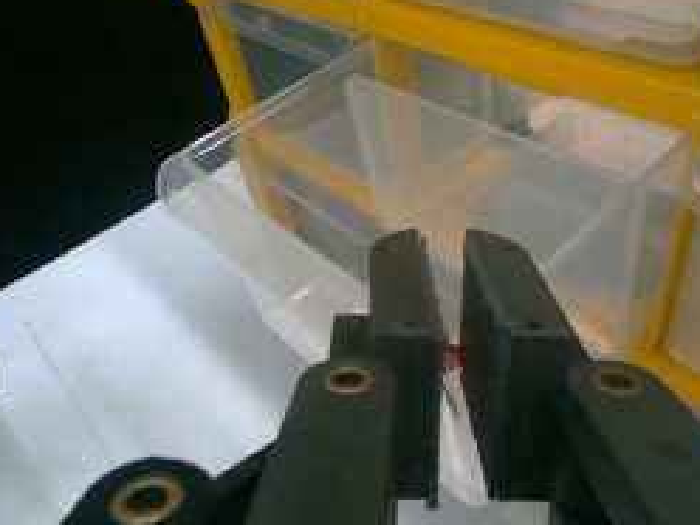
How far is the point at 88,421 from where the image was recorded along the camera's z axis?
0.379m

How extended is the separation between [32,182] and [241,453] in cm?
99.1

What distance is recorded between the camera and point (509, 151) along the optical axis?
7.07 inches

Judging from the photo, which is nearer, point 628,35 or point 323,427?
point 323,427

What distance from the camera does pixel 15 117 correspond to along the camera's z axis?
1.086m

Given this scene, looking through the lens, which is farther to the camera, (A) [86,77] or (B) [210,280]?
(A) [86,77]

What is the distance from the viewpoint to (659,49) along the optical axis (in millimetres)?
144

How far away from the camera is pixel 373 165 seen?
9.34 inches

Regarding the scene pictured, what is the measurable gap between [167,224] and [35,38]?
0.741 meters

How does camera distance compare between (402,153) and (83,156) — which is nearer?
(402,153)

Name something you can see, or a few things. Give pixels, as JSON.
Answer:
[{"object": "drawer", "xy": [354, 182]}]

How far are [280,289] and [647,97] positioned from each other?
101 millimetres

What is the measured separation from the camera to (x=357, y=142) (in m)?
0.235

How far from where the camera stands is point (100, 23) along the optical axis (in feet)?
3.586

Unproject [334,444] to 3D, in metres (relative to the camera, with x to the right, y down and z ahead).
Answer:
(-0.001, 0.018, 0.062)

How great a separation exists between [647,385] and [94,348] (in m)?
0.412

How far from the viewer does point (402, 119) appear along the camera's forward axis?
209mm

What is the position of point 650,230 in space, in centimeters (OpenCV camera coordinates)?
(8.1, -0.9, 16.0)
